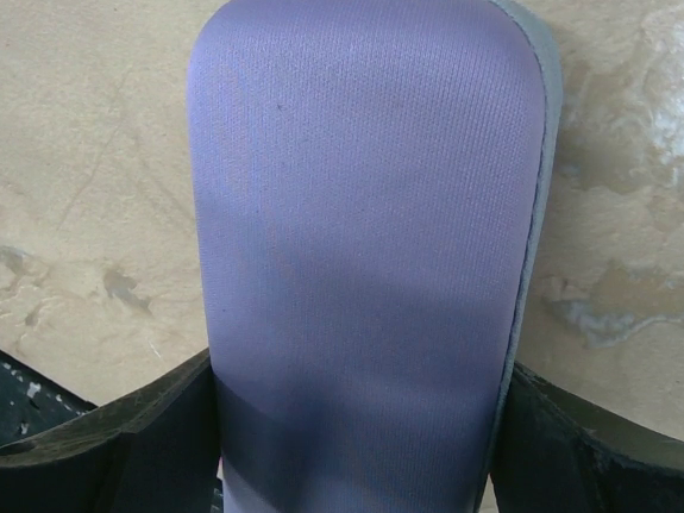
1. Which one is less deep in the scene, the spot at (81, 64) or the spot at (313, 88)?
The spot at (313, 88)
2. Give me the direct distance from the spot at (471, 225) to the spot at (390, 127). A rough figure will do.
0.02 meters
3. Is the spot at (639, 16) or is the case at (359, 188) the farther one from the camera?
The spot at (639, 16)
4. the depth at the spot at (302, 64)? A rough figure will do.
0.08 meters
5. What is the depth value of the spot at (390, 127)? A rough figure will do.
0.08 meters
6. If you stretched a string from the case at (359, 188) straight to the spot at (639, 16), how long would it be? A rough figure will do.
0.08 meters
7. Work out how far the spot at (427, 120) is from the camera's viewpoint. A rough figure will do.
0.08 meters
